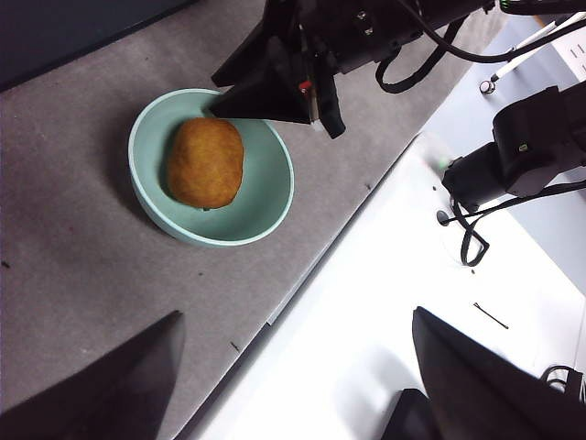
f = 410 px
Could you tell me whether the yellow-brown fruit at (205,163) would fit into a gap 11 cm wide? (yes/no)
Yes
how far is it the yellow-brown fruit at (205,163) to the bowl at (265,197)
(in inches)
Straight line: 2.4 in.
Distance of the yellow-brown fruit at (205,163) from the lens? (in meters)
Looks like 0.293 m.
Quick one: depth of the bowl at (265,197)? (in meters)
I'd say 0.333 m.
